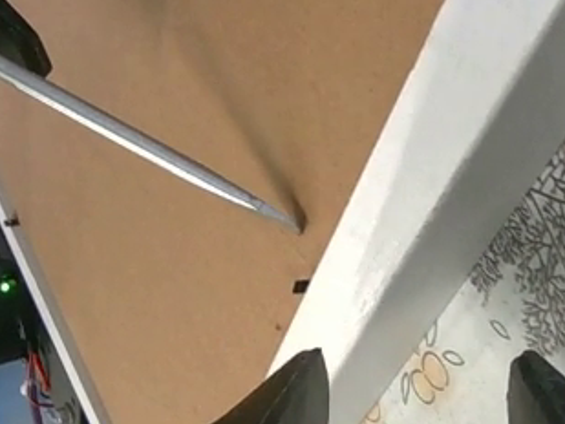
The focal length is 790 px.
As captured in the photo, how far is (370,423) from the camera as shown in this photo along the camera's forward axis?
0.707 feet

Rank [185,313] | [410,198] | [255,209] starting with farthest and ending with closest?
[185,313] > [255,209] > [410,198]

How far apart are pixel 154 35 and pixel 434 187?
0.120 meters

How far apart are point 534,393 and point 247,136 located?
0.342 ft

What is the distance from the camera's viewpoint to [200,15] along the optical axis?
0.200 meters

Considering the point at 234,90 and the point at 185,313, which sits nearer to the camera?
the point at 234,90

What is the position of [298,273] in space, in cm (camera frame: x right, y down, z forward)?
(0.4, 1.4, 18.7)

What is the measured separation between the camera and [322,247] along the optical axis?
6.82 inches

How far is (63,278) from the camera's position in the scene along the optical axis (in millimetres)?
386

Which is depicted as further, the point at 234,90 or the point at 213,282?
the point at 213,282

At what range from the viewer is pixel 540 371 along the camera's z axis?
0.120m

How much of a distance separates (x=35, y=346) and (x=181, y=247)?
1.070 feet

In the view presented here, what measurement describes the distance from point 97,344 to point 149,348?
0.069 metres

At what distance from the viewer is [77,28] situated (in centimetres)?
28.3

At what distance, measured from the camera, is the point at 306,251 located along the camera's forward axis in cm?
18.1

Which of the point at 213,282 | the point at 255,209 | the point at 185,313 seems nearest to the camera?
the point at 255,209

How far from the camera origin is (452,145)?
124mm

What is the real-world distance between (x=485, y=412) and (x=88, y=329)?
239 mm

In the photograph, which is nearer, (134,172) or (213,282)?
(213,282)

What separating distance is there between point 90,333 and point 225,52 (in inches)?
8.32

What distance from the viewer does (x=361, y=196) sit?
151 mm

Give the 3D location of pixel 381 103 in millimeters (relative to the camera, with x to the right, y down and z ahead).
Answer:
(18, -20, 145)

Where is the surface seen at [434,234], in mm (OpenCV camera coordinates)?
(28, 4, 141)
